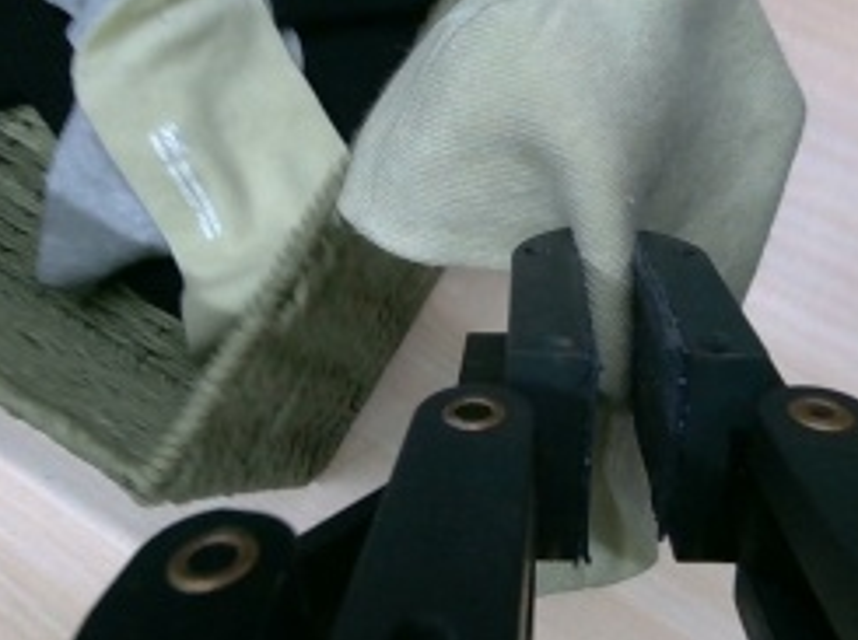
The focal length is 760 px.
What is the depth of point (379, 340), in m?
0.262
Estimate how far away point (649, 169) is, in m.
0.119
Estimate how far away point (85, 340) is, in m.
0.272
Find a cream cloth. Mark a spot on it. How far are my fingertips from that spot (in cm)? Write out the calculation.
Where the fingertips would meet: pixel (594, 292), depth: about 11.2 cm
Cream cloth: pixel (197, 99), depth: about 27.7 cm
Ahead = object depth - fingertip depth = 27.7 - 11.2 = 16.5 cm
Right of the fingertips: about -13.2 cm
Down from the fingertips: about -6.0 cm
Distance = sqrt(ahead^2 + right^2 + down^2) = sqrt(16.5^2 + (-13.2)^2 + (-6.0)^2) = 22.0 cm
